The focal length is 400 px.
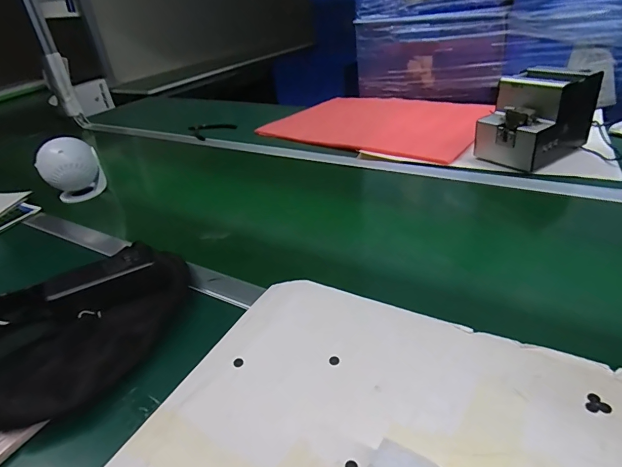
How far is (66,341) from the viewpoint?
1.471ft

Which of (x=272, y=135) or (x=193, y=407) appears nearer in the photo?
(x=193, y=407)

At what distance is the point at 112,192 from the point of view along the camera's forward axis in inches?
35.42

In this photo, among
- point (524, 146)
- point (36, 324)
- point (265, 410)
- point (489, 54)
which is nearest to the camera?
point (265, 410)

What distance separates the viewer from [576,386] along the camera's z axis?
0.360 metres

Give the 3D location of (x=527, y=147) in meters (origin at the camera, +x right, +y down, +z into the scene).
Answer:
(0.390, -0.154, 0.719)

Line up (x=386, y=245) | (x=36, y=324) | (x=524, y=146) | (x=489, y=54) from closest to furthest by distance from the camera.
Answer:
(x=36, y=324) < (x=524, y=146) < (x=489, y=54) < (x=386, y=245)

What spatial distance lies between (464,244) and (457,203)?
146mm

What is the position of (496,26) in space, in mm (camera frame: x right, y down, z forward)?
(464, -518, 1002)

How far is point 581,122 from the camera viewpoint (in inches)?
30.09

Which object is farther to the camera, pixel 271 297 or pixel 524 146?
pixel 524 146

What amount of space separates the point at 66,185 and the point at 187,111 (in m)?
0.710

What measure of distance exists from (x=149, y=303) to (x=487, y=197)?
1138 millimetres

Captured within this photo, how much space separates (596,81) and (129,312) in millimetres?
859

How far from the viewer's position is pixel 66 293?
1.571 feet

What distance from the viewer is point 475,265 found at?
1.373m

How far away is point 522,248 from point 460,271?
0.706ft

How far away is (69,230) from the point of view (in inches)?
32.50

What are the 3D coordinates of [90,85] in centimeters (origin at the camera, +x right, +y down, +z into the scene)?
(-101.3, -68.0, 183.8)

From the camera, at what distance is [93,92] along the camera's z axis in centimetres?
182.8

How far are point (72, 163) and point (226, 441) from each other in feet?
2.268

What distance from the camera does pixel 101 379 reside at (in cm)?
40.5

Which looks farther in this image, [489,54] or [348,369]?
[489,54]
